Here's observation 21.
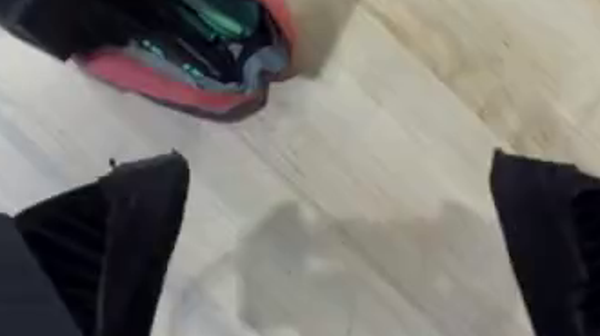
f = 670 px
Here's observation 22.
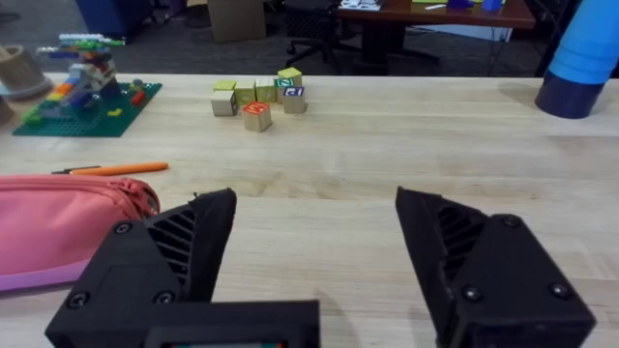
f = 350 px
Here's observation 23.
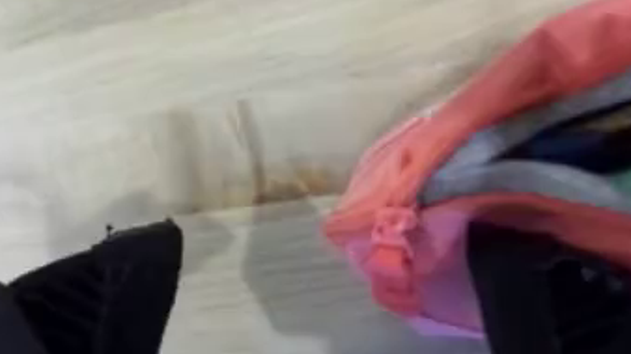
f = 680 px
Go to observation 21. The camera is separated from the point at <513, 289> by 0.490 meters.
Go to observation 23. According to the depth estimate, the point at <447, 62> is 0.265 meters from the camera.
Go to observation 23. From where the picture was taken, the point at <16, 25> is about 0.336 meters away.
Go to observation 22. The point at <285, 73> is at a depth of 0.583 meters.
